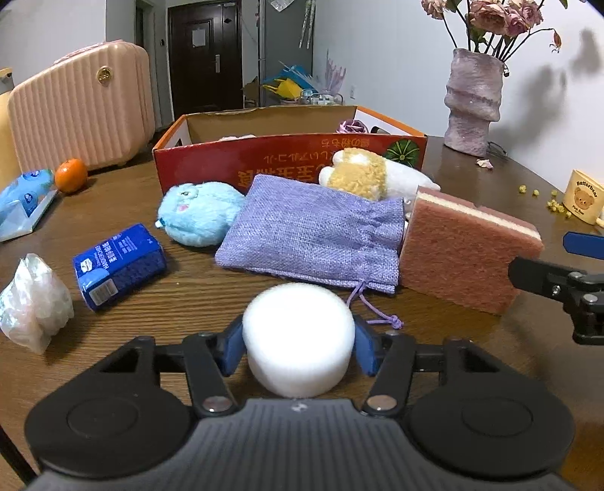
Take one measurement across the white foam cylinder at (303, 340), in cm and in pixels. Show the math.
Physical span ≈ 5.2 cm
Edges: (244, 342), (354, 339)
Span in the image = sqrt((354 - 244)^2 + (342 - 339)^2) = 110 px
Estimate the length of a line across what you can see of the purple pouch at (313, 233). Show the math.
Physical span ≈ 13.2 cm
Edges: (241, 207), (399, 264)
Span in the image = sqrt((399 - 241)^2 + (264 - 207)^2) = 168 px
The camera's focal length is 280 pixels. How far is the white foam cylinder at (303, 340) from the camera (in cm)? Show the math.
Depth = focal length * physical span / span in the image = 280 * 5.2 / 110 = 13.2 cm
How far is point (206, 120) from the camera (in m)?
0.446
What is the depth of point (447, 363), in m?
0.076
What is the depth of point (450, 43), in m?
0.712
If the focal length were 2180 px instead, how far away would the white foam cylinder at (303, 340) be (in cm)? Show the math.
Depth = focal length * physical span / span in the image = 2180 * 5.2 / 110 = 103.1 cm
